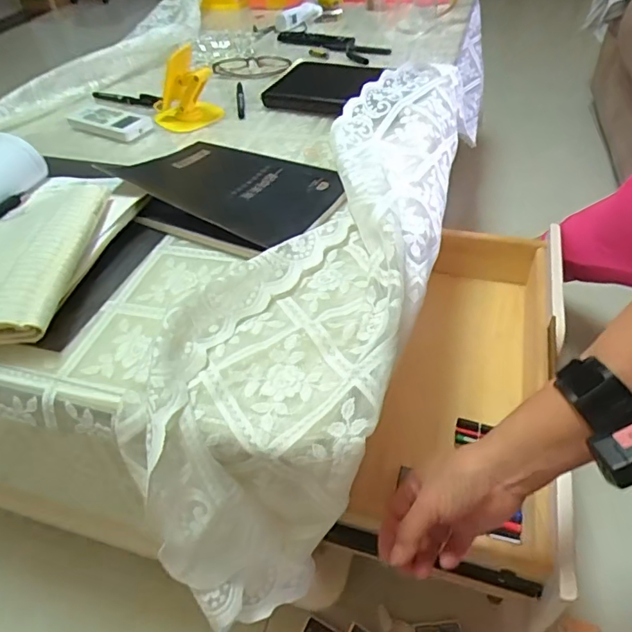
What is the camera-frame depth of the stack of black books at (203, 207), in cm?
55.7
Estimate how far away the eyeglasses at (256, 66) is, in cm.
84.4
